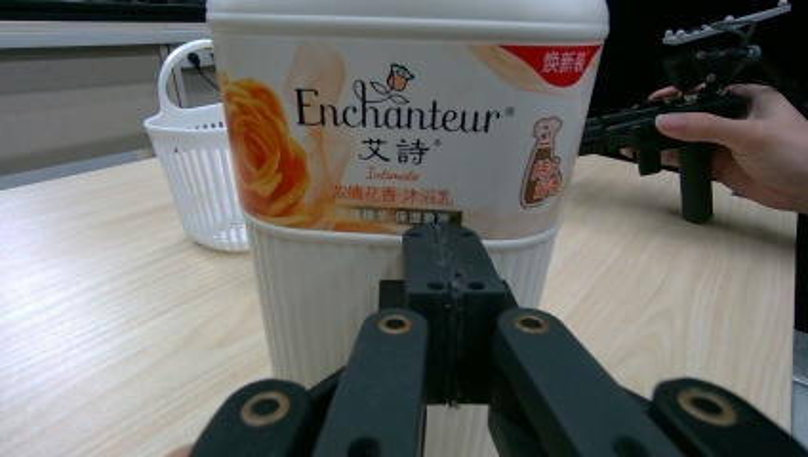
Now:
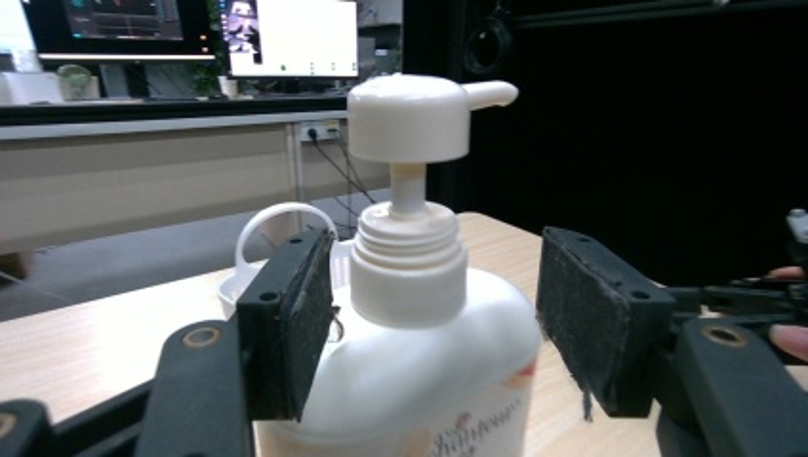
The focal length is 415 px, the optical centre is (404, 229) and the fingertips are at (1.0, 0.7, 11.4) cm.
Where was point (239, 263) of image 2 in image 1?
[165, 107]
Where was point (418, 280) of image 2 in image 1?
out of view
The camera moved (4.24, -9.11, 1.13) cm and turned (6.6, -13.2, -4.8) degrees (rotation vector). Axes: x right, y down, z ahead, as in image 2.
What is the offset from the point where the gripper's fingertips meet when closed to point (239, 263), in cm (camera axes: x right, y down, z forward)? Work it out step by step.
Same point in image 1: (165, 107)
Lens distortion: small
Corrected for the turn = (165, 107) rotated by (-6.6, 13.2, 4.8) degrees = (291, 153)
Parallax in y = 153 − 263 = -110 px
Pixels from centre = 153 − 229 = -76 px
Depth = (focal length × move down − pixels from centre × move ahead) ÷ parallax = (415 × (-9.11) − (-76) × 1.13) ÷ (-110) = (-3780.65 − (-85.88)) ÷ (-110) = -3694.77 ÷ (-110) = 33.6 cm
Right of the camera = (x − centre x) × depth ÷ focal length = (239 − 404) × 33.6 ÷ 415 = -13.4 cm
Down from the camera = (y − centre y) × depth ÷ focal length = (263 − 229) × 33.6 ÷ 415 = 2.8 cm
From the fingertips = (right, down, depth) − fingertips = (-13.4, 2.8, 33.6) − (1.0, 0.7, 11.4) = (-14.4, 2.1, 22.2) cm
Between the fingers? no
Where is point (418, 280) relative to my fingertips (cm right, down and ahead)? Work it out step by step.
Same point in image 1: out of view, so can't triangulate
Estimated depth ≈ 11.4 cm
Right of the camera = (x − centre x) × depth ÷ focal length = (418 − 404) × 11.4 ÷ 415 = 0.4 cm
Down from the camera = (y − centre y) × depth ÷ focal length = (280 − 229) × 11.4 ÷ 415 = 1.4 cm
From the fingertips = (right, down, depth) − fingertips = (0.4, 1.4, 11.4) − (1.0, 0.7, 11.4) = (-0.6, 0.7, 0.0) cm
Between the fingers? yes
